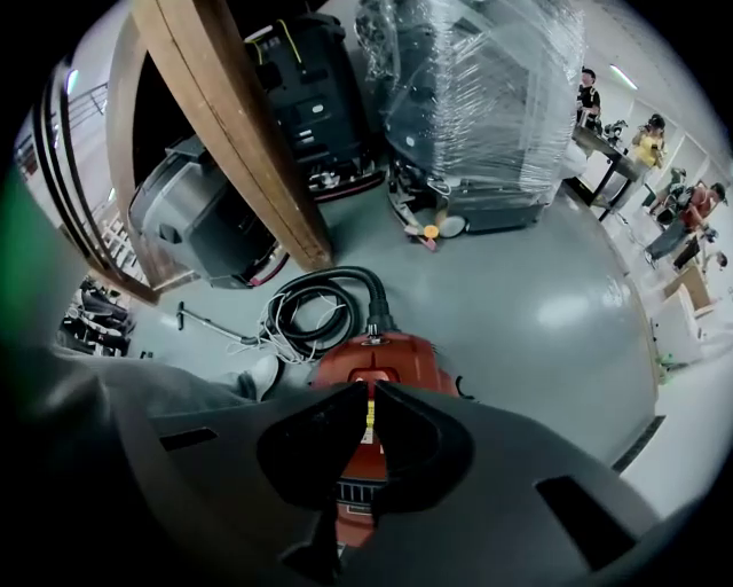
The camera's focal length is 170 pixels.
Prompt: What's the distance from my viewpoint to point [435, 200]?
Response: Approximately 728 millimeters.

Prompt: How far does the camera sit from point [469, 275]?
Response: Approximately 704 millimeters.

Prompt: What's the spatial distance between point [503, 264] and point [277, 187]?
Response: Approximately 955 millimeters.

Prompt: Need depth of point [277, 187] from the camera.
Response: Approximately 435 millimeters.

